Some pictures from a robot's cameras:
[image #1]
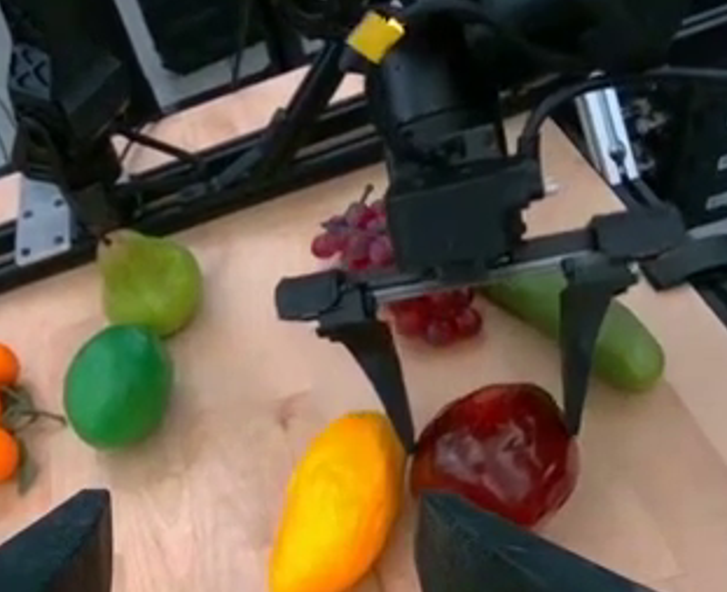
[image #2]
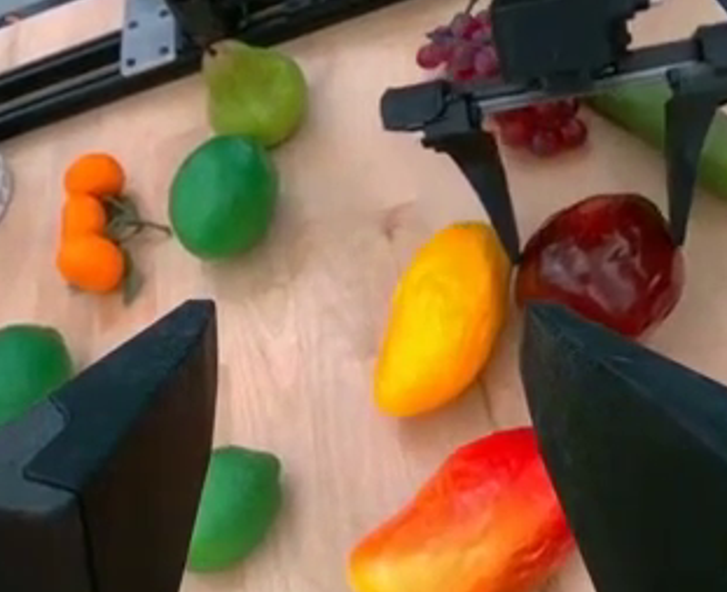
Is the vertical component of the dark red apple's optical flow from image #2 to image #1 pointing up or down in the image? down
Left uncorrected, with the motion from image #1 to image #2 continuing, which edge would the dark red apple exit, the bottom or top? top
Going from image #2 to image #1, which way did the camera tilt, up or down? up
